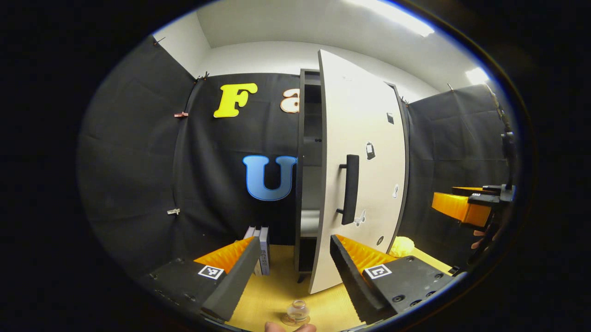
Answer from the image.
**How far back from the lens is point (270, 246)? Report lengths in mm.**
825

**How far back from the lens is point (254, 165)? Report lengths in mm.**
847

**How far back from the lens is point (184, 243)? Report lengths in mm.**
698

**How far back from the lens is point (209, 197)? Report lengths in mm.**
814

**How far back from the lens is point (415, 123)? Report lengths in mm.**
1027

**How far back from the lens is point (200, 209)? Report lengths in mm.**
806

